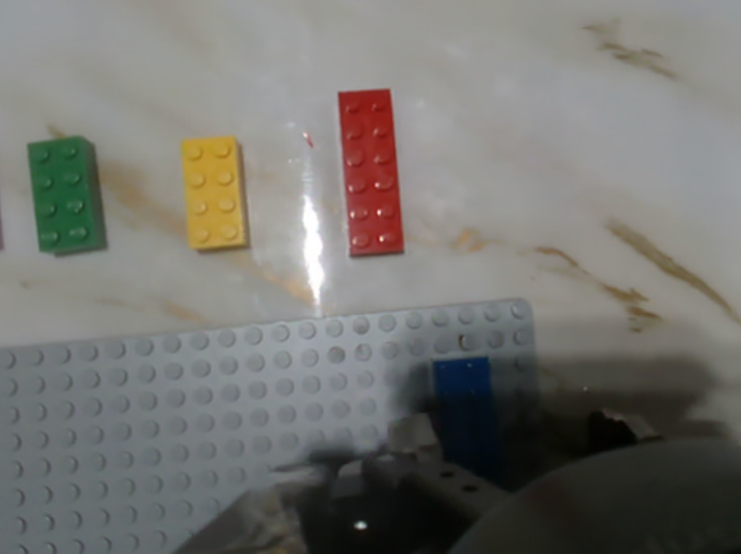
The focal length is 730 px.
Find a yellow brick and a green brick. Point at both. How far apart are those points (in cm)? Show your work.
Yellow brick: at (211, 161), depth ≈ 21.3 cm
Green brick: at (61, 159), depth ≈ 21.2 cm
Difference in the image plane ≈ 4.3 cm
Depth difference = 21.3 − 21.2 = 0.1 cm
Distance = √(difference in the image plane² + depth difference²) = √(4.3² + 0.1²) = 4.3 cm
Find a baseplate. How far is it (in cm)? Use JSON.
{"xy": [61, 448], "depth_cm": 21.4}
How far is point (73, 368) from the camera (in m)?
0.215
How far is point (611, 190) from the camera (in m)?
0.225
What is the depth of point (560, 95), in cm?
22.7
